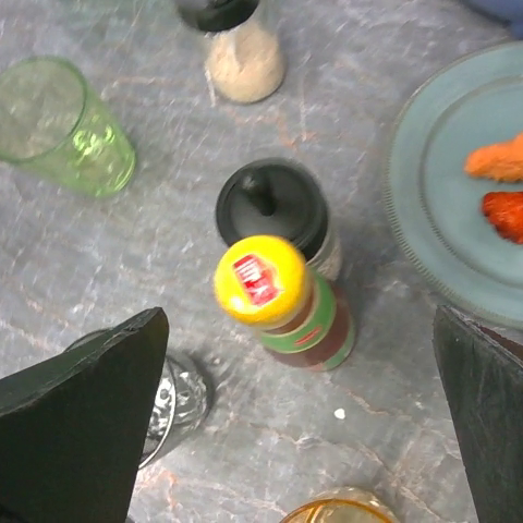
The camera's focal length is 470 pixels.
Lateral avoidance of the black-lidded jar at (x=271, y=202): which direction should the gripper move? Right
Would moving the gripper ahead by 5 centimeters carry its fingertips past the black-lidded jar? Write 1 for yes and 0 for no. 0
